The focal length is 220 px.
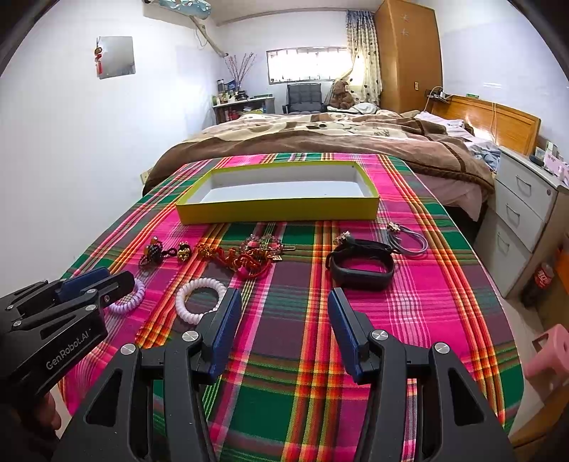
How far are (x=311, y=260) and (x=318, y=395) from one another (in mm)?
134

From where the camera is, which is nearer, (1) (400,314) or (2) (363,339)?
(2) (363,339)

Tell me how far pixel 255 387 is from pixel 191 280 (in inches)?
5.15

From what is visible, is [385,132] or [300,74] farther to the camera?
[300,74]

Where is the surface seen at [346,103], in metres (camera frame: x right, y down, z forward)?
(0.813, -1.708, 2.301)

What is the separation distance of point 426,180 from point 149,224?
0.923 meters

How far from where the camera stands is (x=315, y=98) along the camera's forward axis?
7.909 ft

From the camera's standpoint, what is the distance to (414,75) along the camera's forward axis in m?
1.457

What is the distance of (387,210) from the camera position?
284 mm

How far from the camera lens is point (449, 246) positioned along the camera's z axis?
0.695 feet

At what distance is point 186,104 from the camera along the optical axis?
1.867 m

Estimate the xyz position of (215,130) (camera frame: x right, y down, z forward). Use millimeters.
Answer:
(-390, -633, 1125)

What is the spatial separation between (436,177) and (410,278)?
776 mm

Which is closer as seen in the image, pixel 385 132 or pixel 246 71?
pixel 385 132

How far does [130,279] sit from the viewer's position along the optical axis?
140 mm

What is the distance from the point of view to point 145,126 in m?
1.394

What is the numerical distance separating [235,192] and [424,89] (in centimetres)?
242.4

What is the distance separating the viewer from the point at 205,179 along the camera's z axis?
37.7cm

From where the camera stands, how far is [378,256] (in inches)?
8.13

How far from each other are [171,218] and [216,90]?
2963mm

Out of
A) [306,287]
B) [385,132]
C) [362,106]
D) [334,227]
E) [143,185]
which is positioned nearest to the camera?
[306,287]

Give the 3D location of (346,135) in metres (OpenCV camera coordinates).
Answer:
(0.309, -0.497, 0.944)

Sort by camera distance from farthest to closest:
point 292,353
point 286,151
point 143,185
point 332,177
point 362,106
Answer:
point 362,106 → point 143,185 → point 286,151 → point 332,177 → point 292,353
